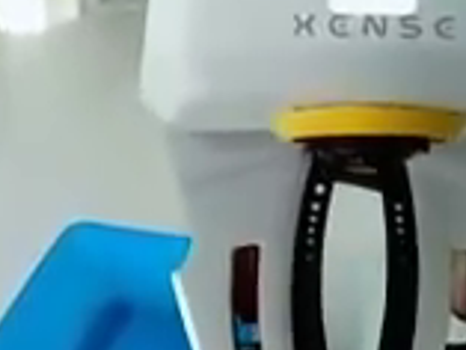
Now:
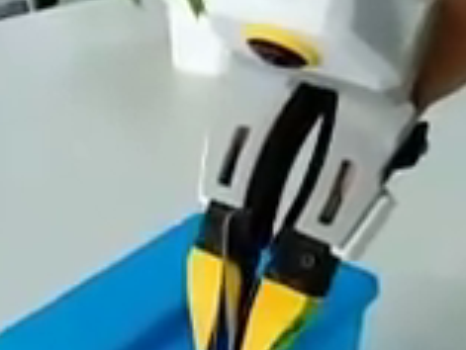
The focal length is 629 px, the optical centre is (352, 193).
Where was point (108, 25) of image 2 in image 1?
out of view
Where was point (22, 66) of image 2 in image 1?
out of view
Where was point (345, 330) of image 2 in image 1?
hidden
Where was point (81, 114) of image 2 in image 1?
out of view
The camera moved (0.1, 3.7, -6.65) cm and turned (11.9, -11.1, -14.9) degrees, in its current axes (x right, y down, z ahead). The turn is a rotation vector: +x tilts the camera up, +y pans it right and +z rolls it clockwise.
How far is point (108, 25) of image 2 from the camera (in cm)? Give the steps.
In image 1: out of view, so can't triangulate
Depth: about 100.4 cm
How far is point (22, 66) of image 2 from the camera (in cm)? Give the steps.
In image 1: out of view, so can't triangulate
Depth: about 77.6 cm
